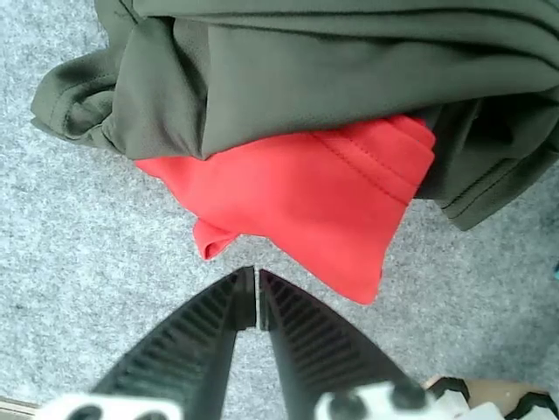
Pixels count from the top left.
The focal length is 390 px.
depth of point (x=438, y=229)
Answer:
Approximately 0.221 metres.
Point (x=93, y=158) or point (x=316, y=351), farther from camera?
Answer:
It would be point (x=93, y=158).
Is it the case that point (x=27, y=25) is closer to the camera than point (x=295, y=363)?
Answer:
No
